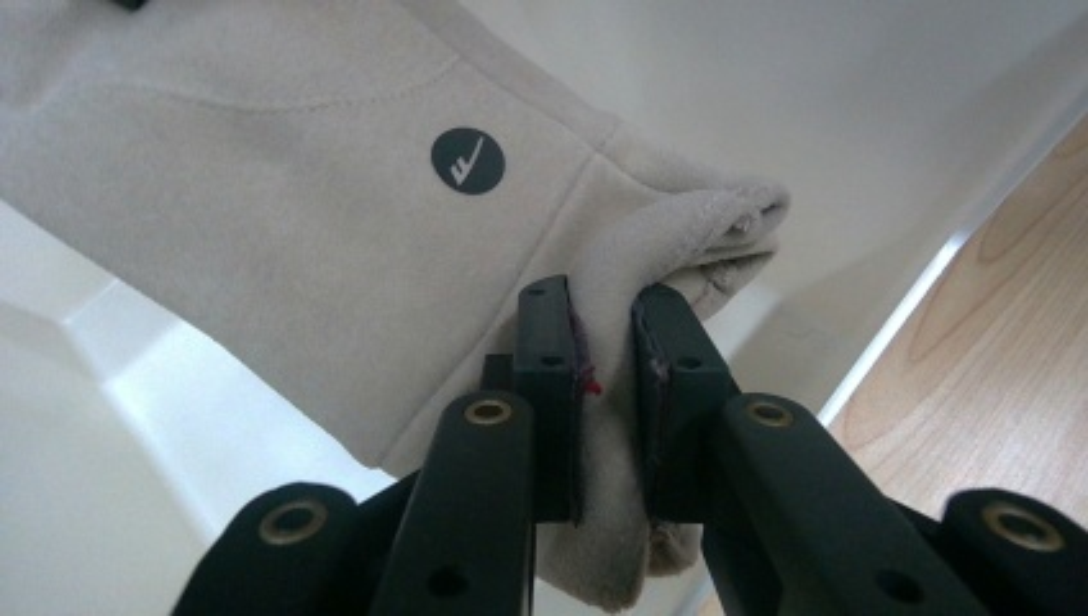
With the gripper opened to 30 mm, will the round dark logo at x=465, y=152 fit between the fingers?

yes

Give me the range from the camera to the round dark logo at x=465, y=152. Report lengths in mm. Number only.

139

